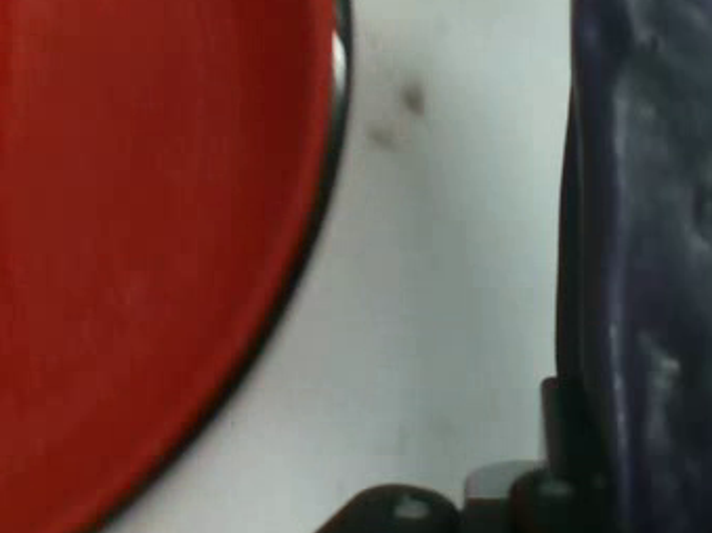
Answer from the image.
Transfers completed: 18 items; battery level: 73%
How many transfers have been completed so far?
18 items

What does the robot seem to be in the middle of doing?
It seems to be moving a dark, shiny object near a dish.

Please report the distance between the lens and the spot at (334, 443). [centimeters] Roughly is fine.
The spot at (334, 443) sits about 28 centimeters away.

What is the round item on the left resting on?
A white surface

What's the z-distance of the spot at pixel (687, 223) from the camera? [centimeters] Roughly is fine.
I'd say 15 centimeters.

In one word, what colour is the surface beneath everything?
White

